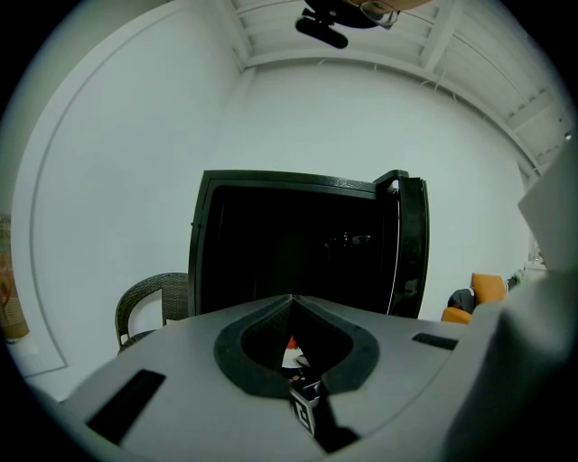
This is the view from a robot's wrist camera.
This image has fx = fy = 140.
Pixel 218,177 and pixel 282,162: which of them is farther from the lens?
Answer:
pixel 282,162
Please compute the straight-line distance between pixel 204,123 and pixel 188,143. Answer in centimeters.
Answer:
Close to 23.0cm.
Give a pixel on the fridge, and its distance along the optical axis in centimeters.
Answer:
298,239, 52.2cm
